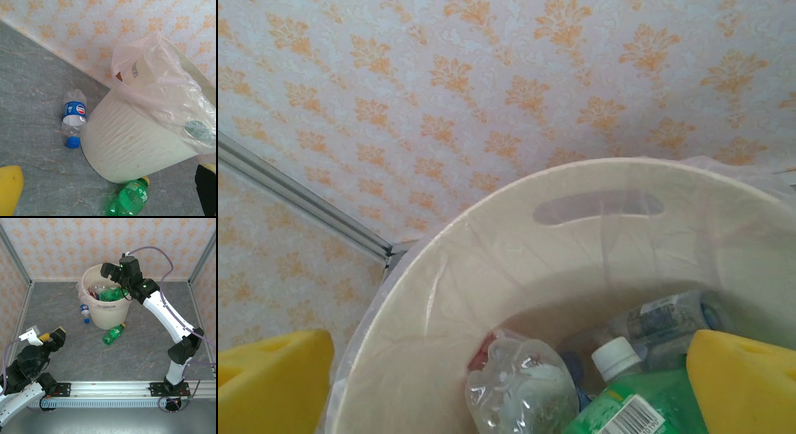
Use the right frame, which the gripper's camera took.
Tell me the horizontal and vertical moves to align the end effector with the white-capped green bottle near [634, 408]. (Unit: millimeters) right 59 and down 86
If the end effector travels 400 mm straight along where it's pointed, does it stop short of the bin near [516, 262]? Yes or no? no
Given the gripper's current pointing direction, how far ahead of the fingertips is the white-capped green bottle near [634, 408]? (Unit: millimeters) 42
